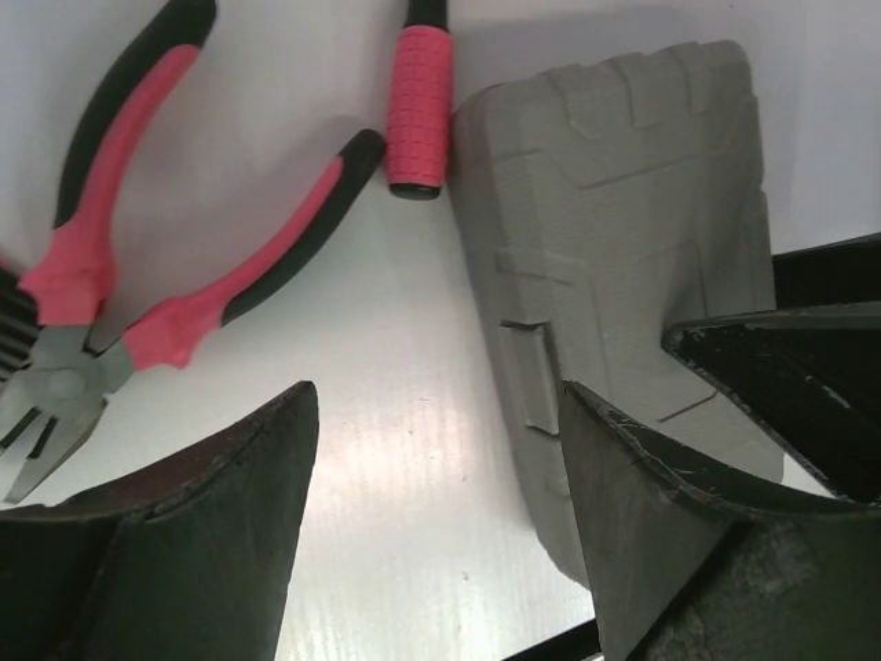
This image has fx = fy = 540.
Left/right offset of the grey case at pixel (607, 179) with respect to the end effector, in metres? right 0.057
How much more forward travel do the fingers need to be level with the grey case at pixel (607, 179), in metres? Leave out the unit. 0.072
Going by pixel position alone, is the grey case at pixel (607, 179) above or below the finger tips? above
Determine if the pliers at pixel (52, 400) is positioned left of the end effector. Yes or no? yes
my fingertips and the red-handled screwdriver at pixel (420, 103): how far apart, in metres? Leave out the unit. 0.097
